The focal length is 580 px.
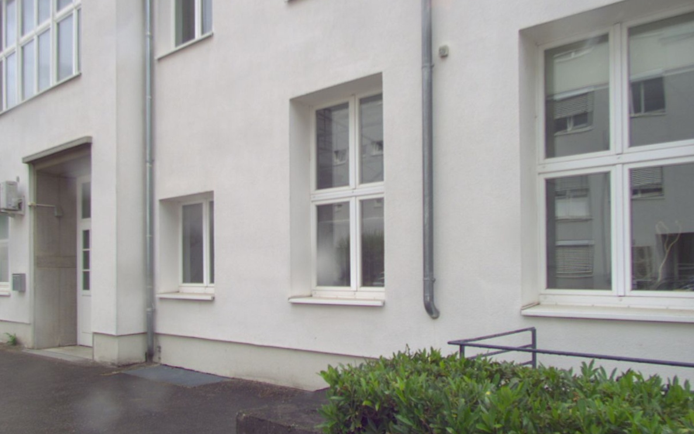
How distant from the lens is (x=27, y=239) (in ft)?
34.0

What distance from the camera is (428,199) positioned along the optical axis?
5.90 m

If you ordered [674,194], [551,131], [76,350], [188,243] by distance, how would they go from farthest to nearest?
[76,350] > [674,194] > [188,243] > [551,131]

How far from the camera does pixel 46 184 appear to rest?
10550 mm

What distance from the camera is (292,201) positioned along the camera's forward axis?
7043 mm

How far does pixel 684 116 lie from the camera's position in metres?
6.86

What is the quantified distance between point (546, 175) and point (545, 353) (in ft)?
5.20

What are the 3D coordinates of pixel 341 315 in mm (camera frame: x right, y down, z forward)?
(-75, 1067, 6469)

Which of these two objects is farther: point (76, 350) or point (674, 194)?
point (76, 350)

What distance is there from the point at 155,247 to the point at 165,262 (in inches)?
11.1

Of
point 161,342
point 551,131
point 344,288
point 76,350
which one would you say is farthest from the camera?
point 76,350

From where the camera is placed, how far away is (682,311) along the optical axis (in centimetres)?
486

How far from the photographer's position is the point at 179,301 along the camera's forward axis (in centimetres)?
817

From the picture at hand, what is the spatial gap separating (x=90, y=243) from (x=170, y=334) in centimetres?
330

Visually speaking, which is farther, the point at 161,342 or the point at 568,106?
the point at 161,342

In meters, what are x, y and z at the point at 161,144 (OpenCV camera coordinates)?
(-2.82, -1.07, 8.70)

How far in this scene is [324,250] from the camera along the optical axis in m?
7.45

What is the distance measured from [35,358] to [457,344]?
7946 millimetres

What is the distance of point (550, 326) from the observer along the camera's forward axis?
5065 millimetres

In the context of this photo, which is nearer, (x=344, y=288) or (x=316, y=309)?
(x=316, y=309)

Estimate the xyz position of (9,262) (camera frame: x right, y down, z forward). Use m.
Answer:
(-6.69, 0.87, 10.88)

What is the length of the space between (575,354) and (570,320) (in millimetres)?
262

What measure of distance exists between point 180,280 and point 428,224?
15.3 feet
